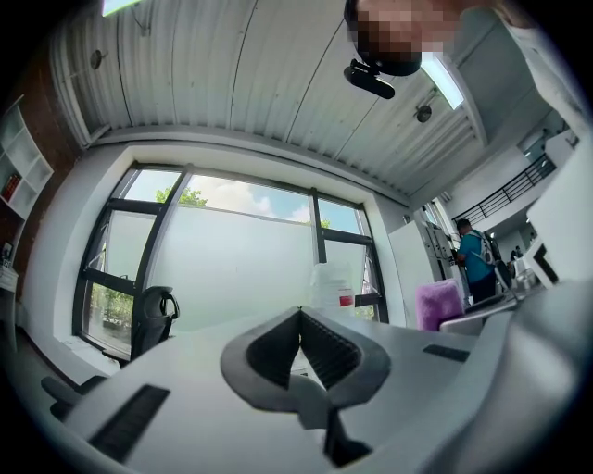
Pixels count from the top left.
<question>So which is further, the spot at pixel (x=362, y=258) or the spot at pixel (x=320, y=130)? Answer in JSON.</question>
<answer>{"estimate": "spot at pixel (x=362, y=258)"}</answer>
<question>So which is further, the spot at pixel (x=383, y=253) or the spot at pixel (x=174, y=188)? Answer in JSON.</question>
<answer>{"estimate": "spot at pixel (x=383, y=253)"}</answer>
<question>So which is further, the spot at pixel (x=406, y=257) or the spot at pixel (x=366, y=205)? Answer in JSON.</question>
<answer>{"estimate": "spot at pixel (x=366, y=205)"}</answer>
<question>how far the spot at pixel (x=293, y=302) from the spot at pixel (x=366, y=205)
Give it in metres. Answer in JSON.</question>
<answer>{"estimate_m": 1.81}</answer>
